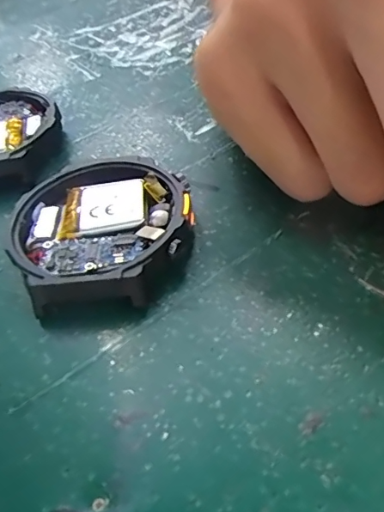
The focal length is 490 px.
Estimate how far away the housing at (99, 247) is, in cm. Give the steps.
Edge pixels: (7, 237), (194, 237)
Actual size ≈ 5.2 cm
Size in pixels = 194 − 7 = 187 px
Distance from the camera = focal length × actual size ÷ size in pixels = 490 × 5.2 ÷ 187 = 13.6 cm
